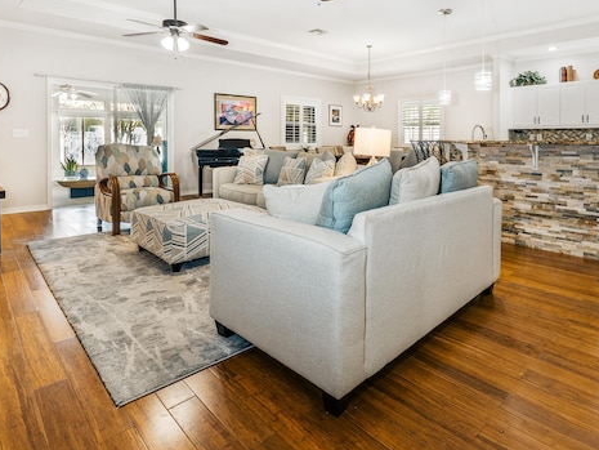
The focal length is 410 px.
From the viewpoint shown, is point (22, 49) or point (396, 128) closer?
point (22, 49)

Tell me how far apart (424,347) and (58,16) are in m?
5.86

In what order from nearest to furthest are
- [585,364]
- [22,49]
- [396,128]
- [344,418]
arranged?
1. [344,418]
2. [585,364]
3. [22,49]
4. [396,128]

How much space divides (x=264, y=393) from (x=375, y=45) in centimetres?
705

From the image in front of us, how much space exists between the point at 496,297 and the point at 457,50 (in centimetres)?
585

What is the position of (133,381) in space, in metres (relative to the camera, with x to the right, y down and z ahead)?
(-0.74, 0.70, 1.95)

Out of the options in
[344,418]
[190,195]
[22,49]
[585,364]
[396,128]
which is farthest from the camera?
[396,128]

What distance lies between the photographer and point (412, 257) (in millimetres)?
1898

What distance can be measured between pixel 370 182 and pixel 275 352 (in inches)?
34.9

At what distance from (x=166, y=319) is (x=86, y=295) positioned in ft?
2.54

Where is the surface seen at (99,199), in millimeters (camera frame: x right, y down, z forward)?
(-2297, -307, 5005)

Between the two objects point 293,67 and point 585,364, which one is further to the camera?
point 293,67

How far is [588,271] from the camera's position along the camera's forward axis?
332 cm

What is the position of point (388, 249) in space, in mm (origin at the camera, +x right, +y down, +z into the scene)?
(381, 103, 1739)

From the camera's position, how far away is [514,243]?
4.26 metres

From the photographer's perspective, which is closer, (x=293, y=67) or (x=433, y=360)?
(x=433, y=360)

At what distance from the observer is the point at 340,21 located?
5.98m

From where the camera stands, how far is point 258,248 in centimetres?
191

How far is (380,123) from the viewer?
9895 mm

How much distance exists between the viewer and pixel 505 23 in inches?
232

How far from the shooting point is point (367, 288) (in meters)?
1.66

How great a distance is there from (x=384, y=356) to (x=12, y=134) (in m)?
6.37

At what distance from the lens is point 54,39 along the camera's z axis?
20.3ft
